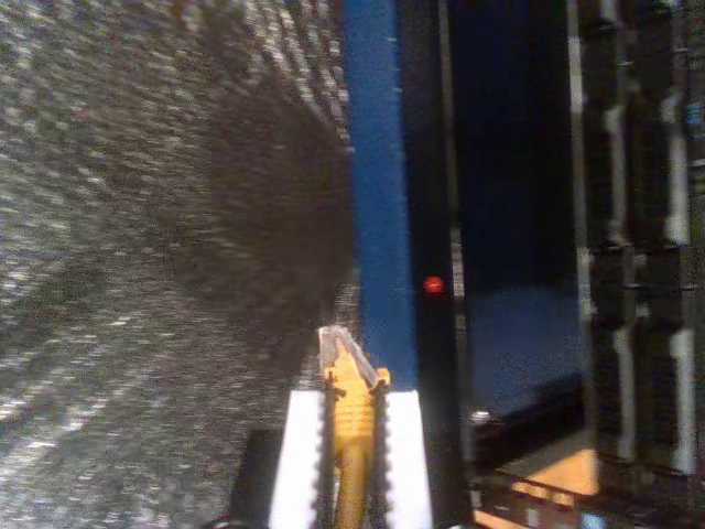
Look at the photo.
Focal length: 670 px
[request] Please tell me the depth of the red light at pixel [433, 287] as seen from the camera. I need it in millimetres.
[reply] Maybe 444 millimetres.
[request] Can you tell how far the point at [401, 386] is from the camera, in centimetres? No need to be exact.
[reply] Roughly 46 centimetres from the viewpoint.
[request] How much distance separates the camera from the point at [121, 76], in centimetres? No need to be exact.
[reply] Looks like 29 centimetres.
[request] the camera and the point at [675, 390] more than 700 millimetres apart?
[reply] No.
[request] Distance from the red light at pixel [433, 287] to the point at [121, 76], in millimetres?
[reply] About 236 millimetres apart.
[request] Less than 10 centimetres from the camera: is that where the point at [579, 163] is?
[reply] No.
